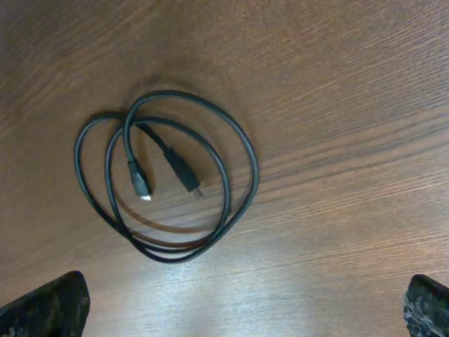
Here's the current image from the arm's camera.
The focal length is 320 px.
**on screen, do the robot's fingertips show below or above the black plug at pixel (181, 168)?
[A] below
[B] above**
A

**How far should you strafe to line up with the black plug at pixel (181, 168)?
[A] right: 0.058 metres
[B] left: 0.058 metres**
B

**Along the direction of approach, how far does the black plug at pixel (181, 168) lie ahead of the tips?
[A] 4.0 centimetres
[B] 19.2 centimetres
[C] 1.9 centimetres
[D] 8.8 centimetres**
B

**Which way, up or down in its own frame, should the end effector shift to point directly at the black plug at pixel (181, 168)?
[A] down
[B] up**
A

